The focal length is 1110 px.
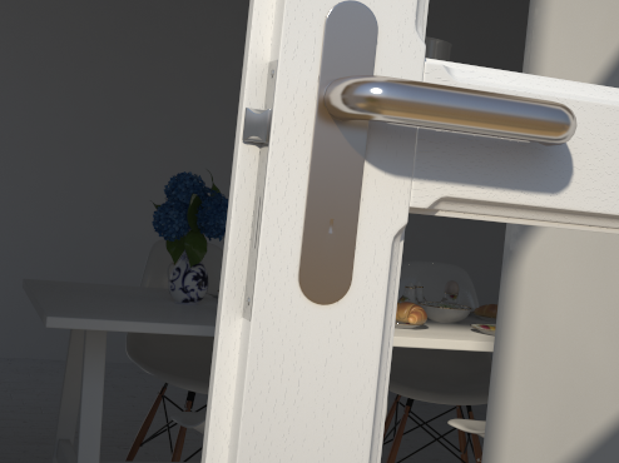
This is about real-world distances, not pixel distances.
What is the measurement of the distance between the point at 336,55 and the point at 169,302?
2.32m

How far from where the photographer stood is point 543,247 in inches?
66.5

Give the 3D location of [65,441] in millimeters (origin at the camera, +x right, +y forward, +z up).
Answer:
(-684, 3181, -589)

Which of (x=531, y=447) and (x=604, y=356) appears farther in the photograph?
(x=531, y=447)

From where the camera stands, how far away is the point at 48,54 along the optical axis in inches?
226

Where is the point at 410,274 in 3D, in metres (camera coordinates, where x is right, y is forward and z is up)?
(0.36, 3.92, -0.15)

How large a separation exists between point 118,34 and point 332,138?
17.2 feet

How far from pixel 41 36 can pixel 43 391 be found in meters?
1.86

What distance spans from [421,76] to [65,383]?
2.50 metres

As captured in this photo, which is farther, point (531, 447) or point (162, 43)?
point (162, 43)

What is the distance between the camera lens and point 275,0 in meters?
0.80

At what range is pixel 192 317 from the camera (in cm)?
276

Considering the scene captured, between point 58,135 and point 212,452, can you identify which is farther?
point 58,135

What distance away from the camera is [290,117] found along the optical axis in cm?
78

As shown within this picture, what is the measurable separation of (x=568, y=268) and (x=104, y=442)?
2904 mm

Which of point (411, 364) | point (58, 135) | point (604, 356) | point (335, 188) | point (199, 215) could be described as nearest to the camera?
point (335, 188)

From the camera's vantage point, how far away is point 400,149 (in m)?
0.81

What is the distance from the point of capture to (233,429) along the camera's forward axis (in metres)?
0.80

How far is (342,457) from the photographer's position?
31.9 inches

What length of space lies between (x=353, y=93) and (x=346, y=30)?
0.21ft

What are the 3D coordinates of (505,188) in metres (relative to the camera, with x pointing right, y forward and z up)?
(0.15, 0.84, 0.03)

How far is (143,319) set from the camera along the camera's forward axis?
2624 millimetres

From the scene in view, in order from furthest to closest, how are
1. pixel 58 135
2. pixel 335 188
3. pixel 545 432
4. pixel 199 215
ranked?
pixel 58 135 → pixel 199 215 → pixel 545 432 → pixel 335 188
